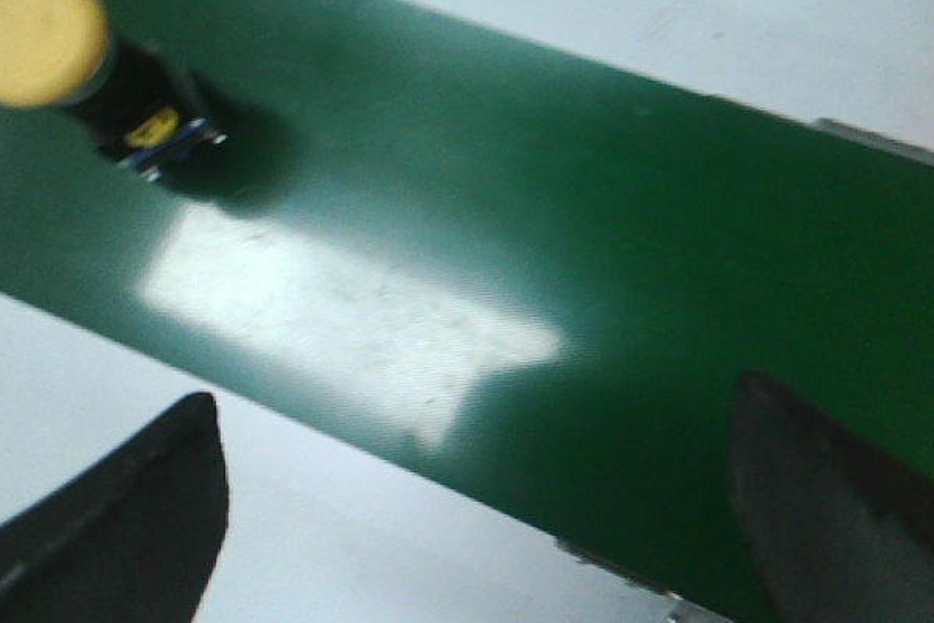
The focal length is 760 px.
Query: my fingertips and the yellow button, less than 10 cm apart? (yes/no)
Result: no
